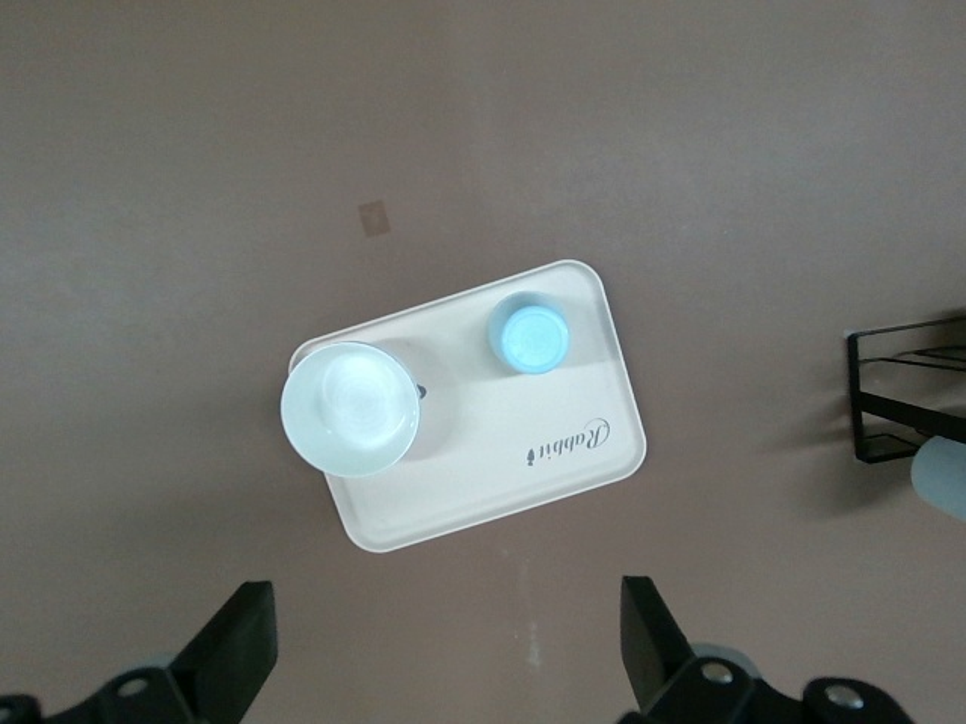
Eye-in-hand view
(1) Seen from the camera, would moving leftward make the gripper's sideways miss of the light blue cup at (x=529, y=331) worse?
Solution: Yes
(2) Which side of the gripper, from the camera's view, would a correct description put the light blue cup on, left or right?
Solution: Right
